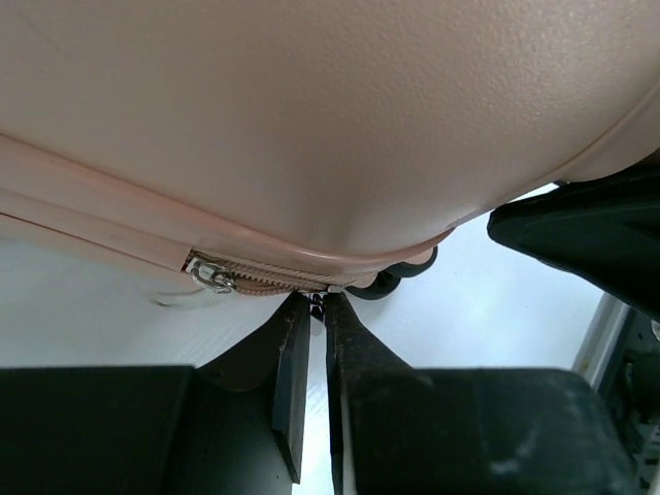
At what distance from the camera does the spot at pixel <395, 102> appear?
around 7.2 centimetres
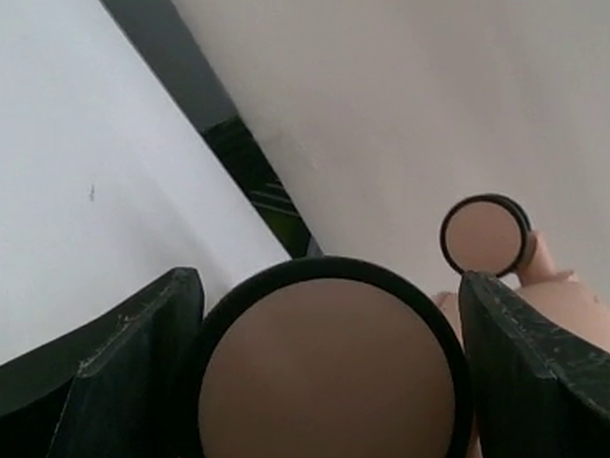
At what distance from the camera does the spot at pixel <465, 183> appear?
around 58.6 centimetres
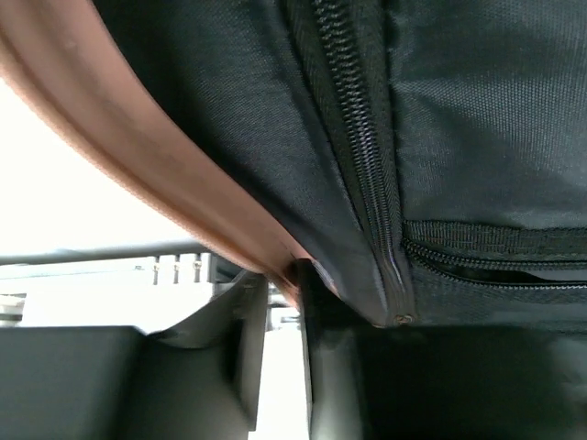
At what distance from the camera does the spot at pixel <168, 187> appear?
around 10.6 centimetres
